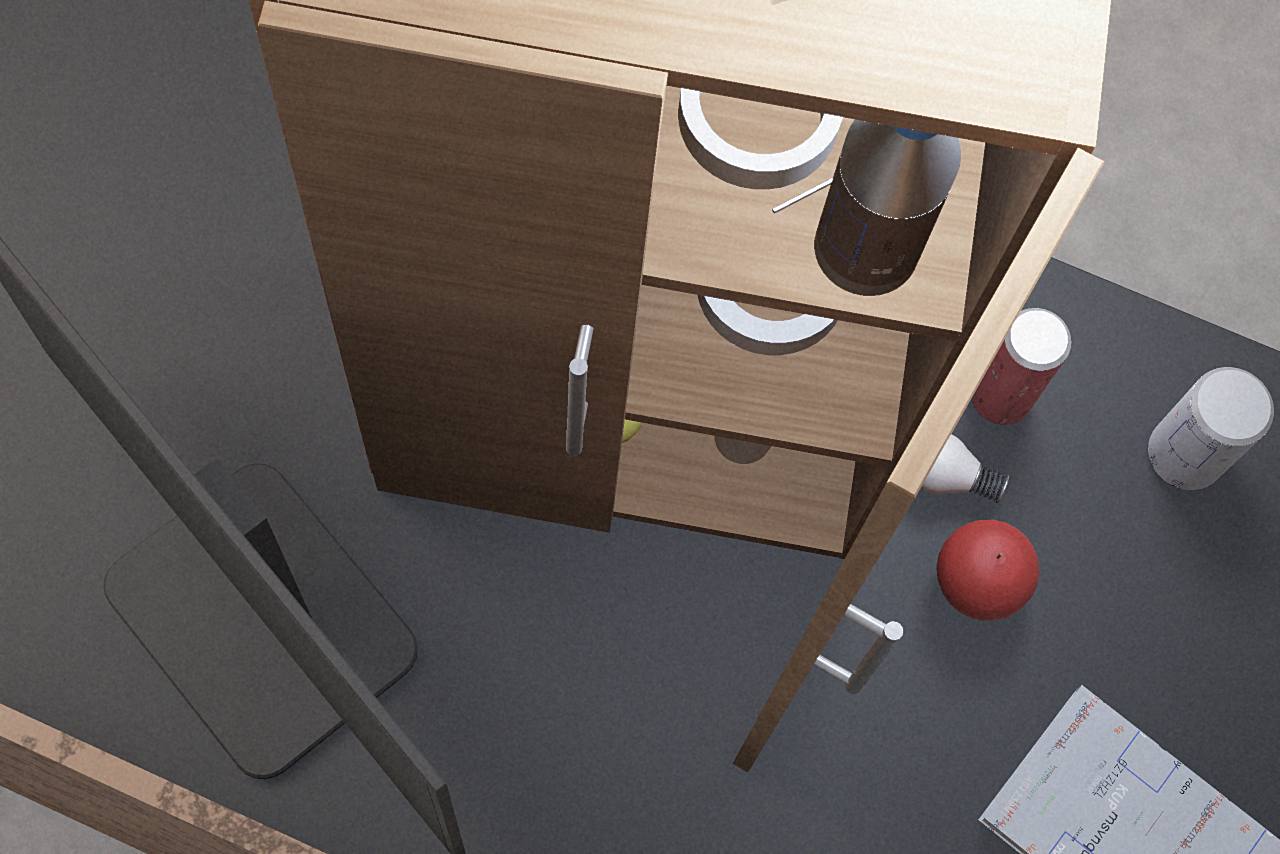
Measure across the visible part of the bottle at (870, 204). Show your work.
True size ≈ 6.1 cm
Opposite edges: (828, 191), (934, 225)
Size in the image = √((934 - 828)² + (225 - 191)²) = 111 px
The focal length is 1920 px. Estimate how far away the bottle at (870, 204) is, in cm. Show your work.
Distance = focal length · true size / size in the image = 1920 · 6.1 / 111 = 105.5 cm
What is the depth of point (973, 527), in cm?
152.7
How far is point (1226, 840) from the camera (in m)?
1.50
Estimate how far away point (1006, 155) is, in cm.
107.2
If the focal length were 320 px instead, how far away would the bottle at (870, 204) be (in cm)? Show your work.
Distance = focal length · true size / size in the image = 320 · 6.1 / 111 = 17.6 cm
